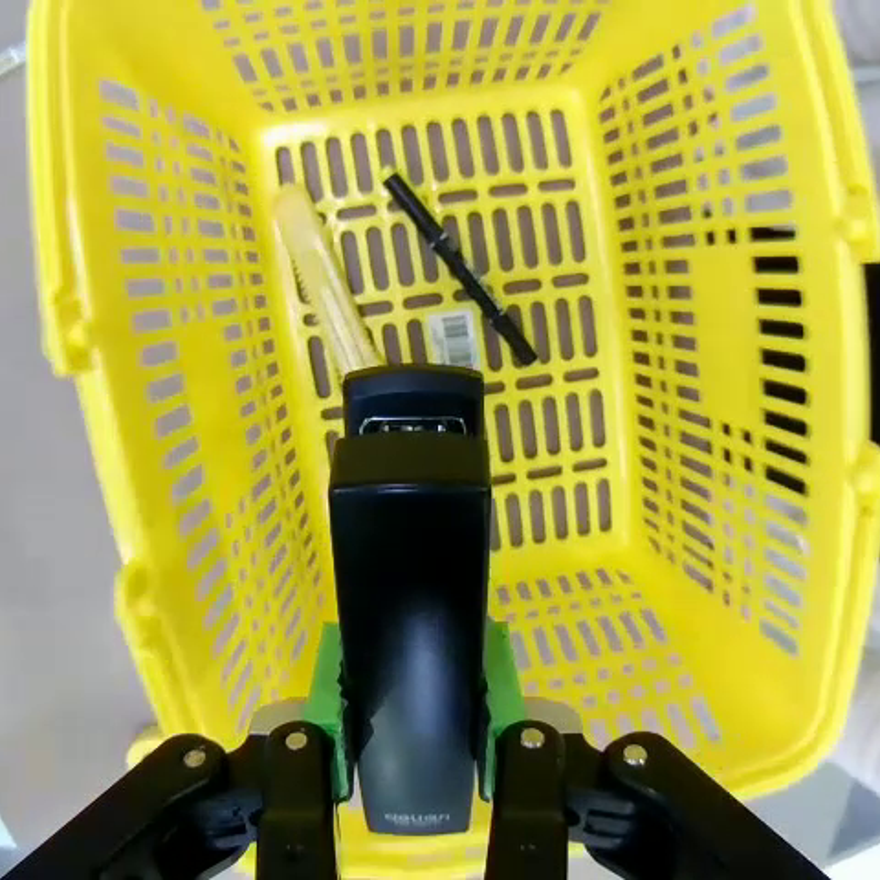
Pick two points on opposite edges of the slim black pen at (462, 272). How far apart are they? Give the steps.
Physical size ≈ 11.0 cm
Endpoints: (388, 177), (533, 362)
Size in pixels = √((533 − 388)² + (362 − 177)²) = 235 px
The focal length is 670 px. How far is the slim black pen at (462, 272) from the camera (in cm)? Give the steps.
Depth = focal length × physical size / size in pixels = 670 × 11.0 / 235 = 31.4 cm
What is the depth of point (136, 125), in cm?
17.3
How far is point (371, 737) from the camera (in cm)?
13.0
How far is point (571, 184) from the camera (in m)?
0.297
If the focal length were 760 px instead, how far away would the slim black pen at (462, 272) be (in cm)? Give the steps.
Depth = focal length × physical size / size in pixels = 760 × 11.0 / 235 = 35.6 cm
